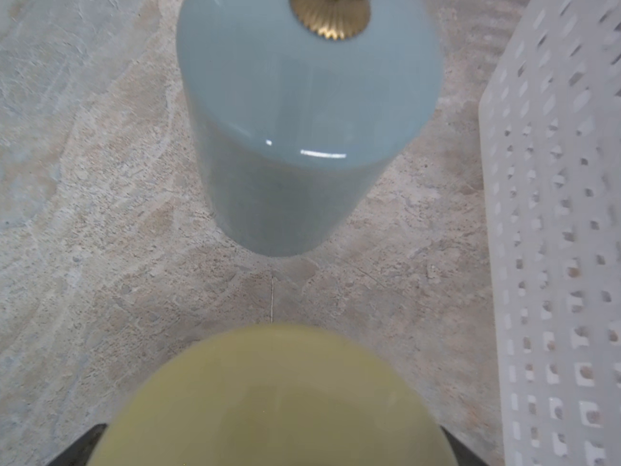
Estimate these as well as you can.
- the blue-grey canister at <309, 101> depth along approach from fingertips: 2.5 centimetres
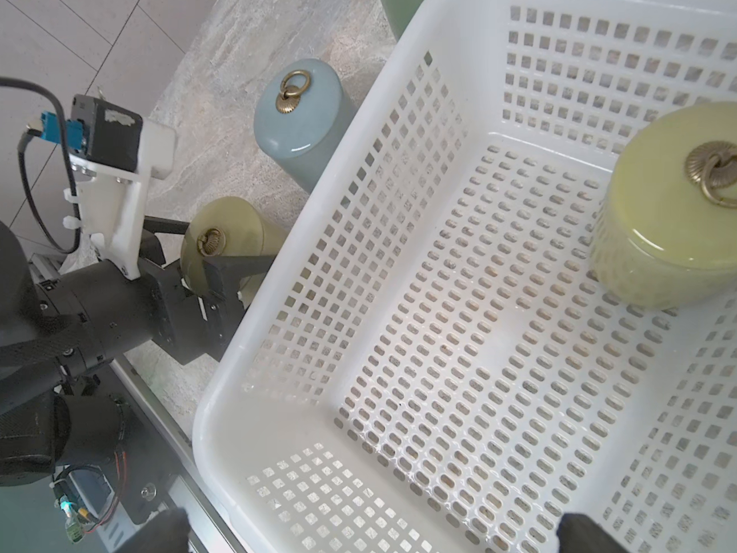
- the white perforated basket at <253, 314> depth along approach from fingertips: 16.6 centimetres
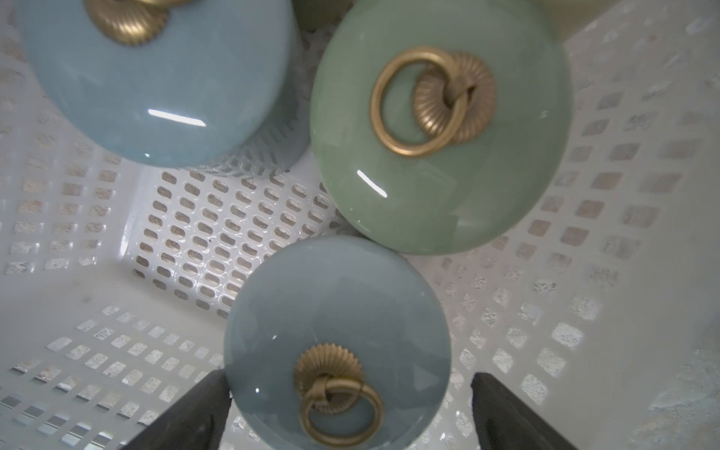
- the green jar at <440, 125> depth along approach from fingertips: 1.0 centimetres
